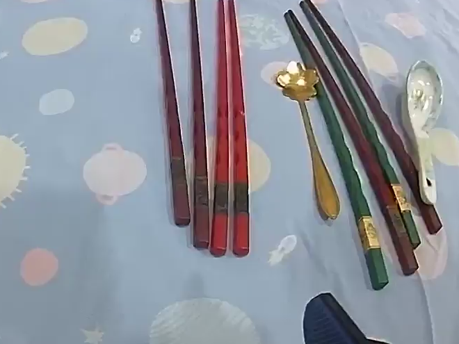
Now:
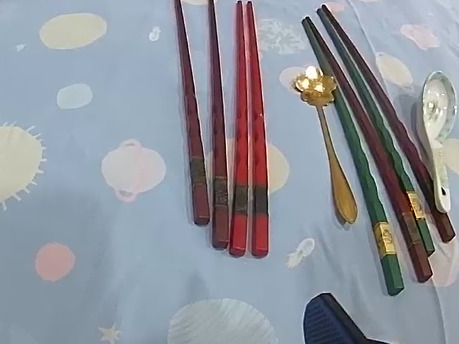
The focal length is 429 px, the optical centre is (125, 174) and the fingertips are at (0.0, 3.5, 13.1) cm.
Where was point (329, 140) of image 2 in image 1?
[311, 135]
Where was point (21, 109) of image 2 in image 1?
[5, 117]
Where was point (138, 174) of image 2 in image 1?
[119, 177]
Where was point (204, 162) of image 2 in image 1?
[184, 162]
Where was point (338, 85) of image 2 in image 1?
[320, 78]
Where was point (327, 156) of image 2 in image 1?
[310, 151]
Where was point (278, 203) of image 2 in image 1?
[259, 201]
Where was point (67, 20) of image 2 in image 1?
[49, 25]
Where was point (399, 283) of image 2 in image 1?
[384, 277]
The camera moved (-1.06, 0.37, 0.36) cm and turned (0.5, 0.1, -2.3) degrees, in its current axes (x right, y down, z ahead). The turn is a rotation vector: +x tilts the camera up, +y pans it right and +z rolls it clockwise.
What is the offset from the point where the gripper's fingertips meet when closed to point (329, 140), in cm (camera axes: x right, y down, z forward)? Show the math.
Same point in image 1: (311, 135)
Lens distortion: too large to triangulate
Estimated depth ≈ 24.1 cm
Right of the camera ≈ 12.5 cm
Down from the camera ≈ -2.1 cm
From the fingertips = (right, down, depth) - fingertips = (12.5, -2.1, 24.1) - (0.0, 3.5, 13.1) = (12.5, -5.6, 11.0) cm
Between the fingers? no
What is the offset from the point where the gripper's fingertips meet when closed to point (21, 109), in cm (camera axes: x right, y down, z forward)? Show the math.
Same point in image 1: (5, 117)
Lens distortion: too large to triangulate
Estimated depth ≈ 26.9 cm
Right of the camera ≈ -6.7 cm
Down from the camera ≈ -4.2 cm
From the fingertips = (right, down, depth) - fingertips = (-6.7, -4.2, 26.9) - (0.0, 3.5, 13.1) = (-6.7, -7.7, 13.8) cm
Between the fingers? no
